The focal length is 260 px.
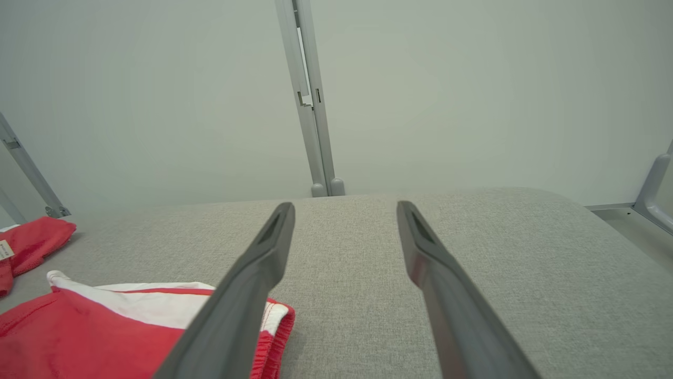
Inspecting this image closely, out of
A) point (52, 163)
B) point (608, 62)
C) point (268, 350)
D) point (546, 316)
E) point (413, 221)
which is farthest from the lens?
point (52, 163)

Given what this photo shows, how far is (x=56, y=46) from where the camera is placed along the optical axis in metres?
0.616

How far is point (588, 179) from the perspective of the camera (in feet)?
2.262

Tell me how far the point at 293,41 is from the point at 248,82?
14.6 cm

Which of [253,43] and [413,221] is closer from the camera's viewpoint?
[413,221]

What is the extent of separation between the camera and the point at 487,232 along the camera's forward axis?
0.302 meters

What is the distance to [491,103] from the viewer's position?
619 mm

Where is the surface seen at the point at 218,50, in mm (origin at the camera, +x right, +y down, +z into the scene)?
(-277, -326, 599)

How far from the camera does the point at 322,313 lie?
0.756ft

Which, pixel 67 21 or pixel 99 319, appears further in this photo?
pixel 67 21

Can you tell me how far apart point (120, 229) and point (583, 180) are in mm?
1085

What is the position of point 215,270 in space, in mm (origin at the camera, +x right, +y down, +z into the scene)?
(-139, 94, 294)

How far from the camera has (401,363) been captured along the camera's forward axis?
189 mm

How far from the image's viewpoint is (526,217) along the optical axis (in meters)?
0.324

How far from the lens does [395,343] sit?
201 millimetres

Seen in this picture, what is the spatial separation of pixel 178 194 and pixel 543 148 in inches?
41.56

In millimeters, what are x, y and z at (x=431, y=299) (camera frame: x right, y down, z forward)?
(27, 31, 71)

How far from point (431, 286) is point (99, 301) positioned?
0.308 meters

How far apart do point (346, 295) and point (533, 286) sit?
172 millimetres

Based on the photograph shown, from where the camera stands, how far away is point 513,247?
278mm

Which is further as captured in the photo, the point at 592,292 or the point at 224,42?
the point at 224,42

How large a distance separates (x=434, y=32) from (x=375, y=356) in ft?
2.051

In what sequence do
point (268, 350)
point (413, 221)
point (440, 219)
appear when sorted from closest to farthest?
point (413, 221)
point (268, 350)
point (440, 219)
